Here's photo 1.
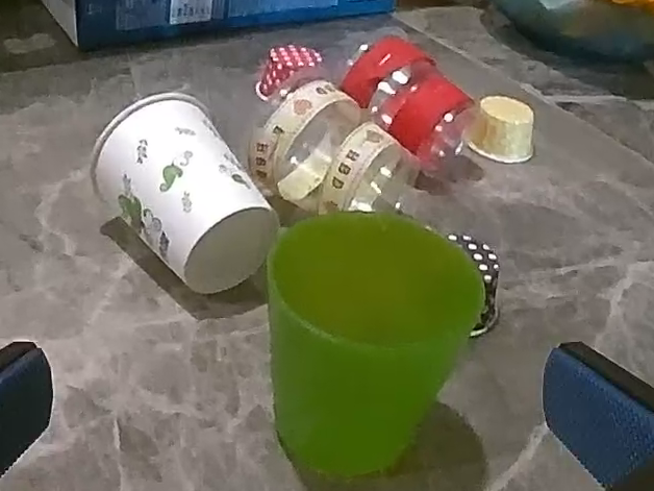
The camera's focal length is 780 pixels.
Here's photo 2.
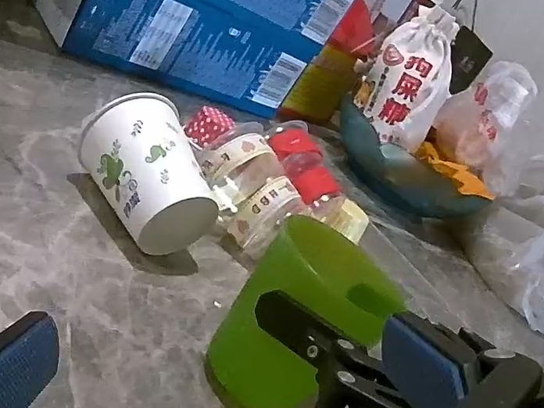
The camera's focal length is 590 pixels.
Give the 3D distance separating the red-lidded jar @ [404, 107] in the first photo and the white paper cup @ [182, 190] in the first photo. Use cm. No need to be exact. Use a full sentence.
The segment joining the red-lidded jar @ [404, 107] in the first photo and the white paper cup @ [182, 190] in the first photo has a length of 16 cm.
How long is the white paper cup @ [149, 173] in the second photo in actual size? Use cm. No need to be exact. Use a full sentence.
Tip to tip, the white paper cup @ [149, 173] in the second photo measures about 10 cm.
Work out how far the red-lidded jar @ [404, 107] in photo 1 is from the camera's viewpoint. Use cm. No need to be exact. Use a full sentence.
The distance from the camera to the red-lidded jar @ [404, 107] in photo 1 comes out to 44 cm.
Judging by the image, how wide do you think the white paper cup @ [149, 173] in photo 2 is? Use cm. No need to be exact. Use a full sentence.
The width of the white paper cup @ [149, 173] in photo 2 is 6 cm.
